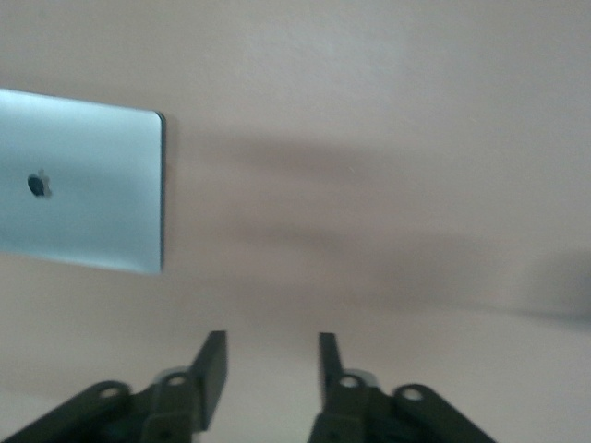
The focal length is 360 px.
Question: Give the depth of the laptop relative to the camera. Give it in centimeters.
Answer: 44.0

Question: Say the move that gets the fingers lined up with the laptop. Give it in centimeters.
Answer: 25.2 to the left, 7.5 up

